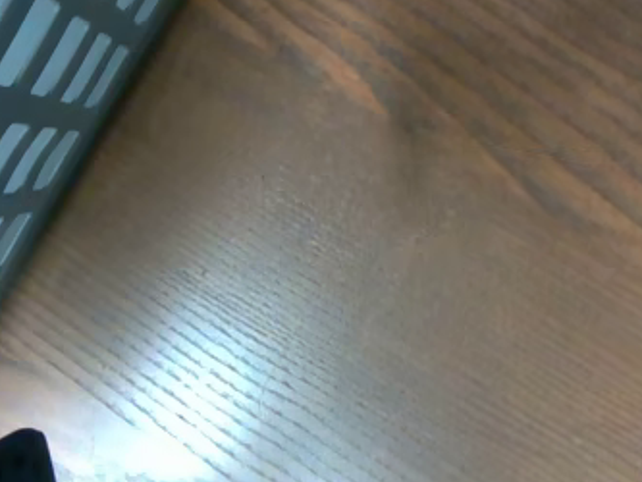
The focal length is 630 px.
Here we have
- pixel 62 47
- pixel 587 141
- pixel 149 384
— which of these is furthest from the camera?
pixel 149 384

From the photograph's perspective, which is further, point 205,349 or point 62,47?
point 205,349

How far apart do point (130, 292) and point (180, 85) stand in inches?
3.81

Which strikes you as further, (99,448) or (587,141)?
(99,448)

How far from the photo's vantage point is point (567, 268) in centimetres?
27.8

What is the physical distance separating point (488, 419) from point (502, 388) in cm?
1.6

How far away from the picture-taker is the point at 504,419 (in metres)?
0.284

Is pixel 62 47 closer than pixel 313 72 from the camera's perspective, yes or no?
Yes

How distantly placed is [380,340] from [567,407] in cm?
9.1

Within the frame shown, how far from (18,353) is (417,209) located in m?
0.198

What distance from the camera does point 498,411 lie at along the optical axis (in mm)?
284

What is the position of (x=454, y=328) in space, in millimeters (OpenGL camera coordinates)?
(61, -40, -283)

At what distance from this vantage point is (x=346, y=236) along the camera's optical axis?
11.17 inches

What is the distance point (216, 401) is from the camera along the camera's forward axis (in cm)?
29.2

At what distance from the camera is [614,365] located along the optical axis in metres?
0.279

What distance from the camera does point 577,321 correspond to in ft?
0.915

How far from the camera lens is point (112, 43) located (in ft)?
0.723

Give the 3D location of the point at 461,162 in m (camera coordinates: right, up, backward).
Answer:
(0.063, 0.035, -0.278)

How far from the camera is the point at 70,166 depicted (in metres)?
0.258

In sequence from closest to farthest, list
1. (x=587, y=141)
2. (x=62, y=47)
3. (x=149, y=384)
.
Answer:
(x=62, y=47) < (x=587, y=141) < (x=149, y=384)

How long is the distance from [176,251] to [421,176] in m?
0.116

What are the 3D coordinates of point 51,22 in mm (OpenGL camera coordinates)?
(-73, 59, -172)

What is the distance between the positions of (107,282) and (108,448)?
79mm
